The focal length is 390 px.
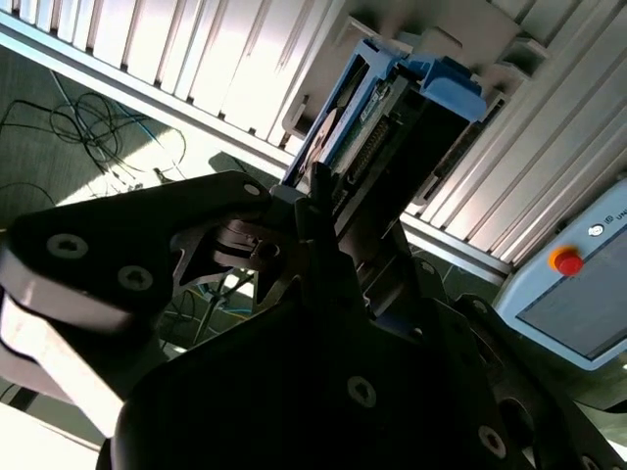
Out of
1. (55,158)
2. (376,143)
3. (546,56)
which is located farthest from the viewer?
(55,158)

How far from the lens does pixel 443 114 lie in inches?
4.56

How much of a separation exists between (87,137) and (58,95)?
6.02 inches

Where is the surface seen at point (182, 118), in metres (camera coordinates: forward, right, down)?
(0.463, -0.155, -0.137)

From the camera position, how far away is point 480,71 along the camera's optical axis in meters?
0.416

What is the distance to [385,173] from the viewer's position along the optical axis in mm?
126

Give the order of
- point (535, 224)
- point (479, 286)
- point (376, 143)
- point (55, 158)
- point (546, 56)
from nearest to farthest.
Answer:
1. point (376, 143)
2. point (546, 56)
3. point (535, 224)
4. point (55, 158)
5. point (479, 286)

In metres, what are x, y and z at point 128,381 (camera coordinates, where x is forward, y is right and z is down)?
(0.065, -0.031, 0.025)

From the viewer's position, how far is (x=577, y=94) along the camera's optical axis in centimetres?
43.0

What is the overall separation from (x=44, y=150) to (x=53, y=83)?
24.7 cm

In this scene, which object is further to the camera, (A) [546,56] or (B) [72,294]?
(A) [546,56]

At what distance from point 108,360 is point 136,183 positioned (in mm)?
1503

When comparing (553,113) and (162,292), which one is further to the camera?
(553,113)

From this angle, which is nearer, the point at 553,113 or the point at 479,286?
the point at 553,113

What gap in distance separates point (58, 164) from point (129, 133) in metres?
0.307

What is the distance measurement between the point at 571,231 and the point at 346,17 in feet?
1.219

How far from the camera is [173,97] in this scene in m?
0.450

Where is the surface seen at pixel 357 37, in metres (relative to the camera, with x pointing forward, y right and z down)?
(0.399, 0.046, -0.202)

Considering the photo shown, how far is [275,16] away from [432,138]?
35.6 centimetres

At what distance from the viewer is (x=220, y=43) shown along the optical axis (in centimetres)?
42.0

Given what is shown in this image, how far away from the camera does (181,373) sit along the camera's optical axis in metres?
0.063

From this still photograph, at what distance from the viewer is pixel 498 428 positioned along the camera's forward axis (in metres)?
0.074

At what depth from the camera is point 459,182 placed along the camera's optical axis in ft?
1.604
